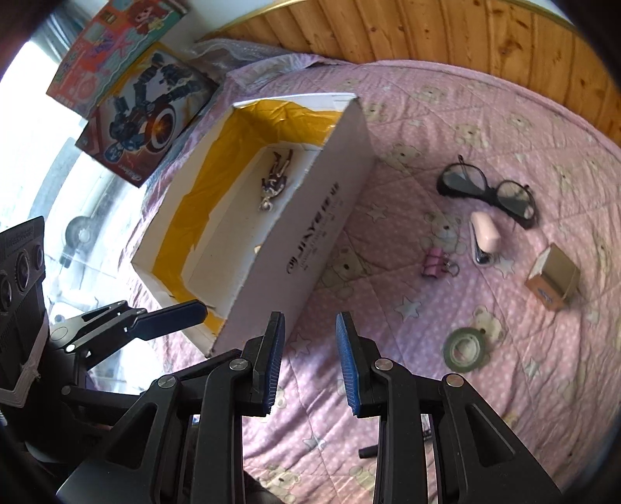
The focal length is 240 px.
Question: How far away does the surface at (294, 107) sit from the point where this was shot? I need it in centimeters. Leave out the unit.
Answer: 28.7

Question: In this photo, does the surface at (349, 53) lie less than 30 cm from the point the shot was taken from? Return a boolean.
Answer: False

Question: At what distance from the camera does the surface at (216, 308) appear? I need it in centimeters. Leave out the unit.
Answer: 34.3

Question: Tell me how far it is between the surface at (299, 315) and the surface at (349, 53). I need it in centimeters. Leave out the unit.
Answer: 62.4

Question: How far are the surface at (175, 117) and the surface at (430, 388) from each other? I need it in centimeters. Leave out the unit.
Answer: 88.3

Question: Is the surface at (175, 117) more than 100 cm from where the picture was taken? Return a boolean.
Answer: False

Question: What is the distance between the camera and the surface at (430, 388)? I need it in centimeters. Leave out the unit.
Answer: 6.6

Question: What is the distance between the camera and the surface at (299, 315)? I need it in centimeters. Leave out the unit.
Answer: 28.6

